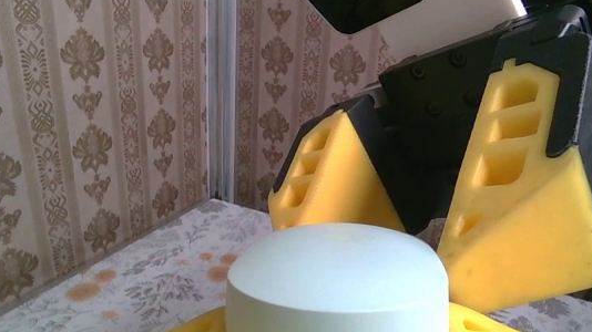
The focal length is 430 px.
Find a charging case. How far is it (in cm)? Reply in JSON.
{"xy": [338, 305], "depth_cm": 6.0}
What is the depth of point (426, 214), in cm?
18.5
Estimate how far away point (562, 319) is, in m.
0.603
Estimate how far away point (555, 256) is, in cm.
9.1
